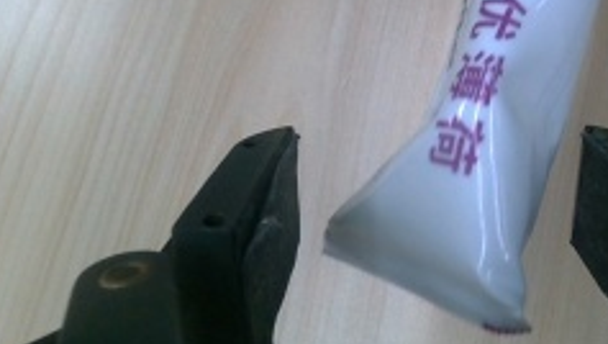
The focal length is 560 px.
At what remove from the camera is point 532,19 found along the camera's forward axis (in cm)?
9.6

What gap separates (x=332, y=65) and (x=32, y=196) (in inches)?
5.25

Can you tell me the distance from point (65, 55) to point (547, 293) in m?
0.213

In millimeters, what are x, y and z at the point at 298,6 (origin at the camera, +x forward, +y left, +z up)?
(216, 1, 65)

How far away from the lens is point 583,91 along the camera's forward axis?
176mm

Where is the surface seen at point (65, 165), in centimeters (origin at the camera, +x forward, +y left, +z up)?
(24.0, 9.4, 0.3)

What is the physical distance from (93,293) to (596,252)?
76mm

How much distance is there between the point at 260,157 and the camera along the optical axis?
93 millimetres

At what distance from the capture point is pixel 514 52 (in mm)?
96

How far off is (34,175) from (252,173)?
186 mm

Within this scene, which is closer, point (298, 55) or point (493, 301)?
point (493, 301)

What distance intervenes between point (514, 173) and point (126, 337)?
0.067 m

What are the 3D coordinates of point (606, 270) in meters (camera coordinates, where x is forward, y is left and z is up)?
(0.087, -0.050, -0.016)

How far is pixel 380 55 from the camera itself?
0.663 feet

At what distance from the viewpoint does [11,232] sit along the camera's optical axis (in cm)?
24.4

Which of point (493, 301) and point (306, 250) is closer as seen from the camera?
point (493, 301)

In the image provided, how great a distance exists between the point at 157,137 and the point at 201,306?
16.1cm

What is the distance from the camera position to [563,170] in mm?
175

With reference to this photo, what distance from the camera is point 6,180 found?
248 mm

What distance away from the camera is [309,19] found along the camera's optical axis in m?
0.214

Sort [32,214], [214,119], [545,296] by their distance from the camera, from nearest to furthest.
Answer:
1. [545,296]
2. [214,119]
3. [32,214]

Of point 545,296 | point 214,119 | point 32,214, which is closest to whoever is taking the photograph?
point 545,296

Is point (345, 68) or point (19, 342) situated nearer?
point (345, 68)
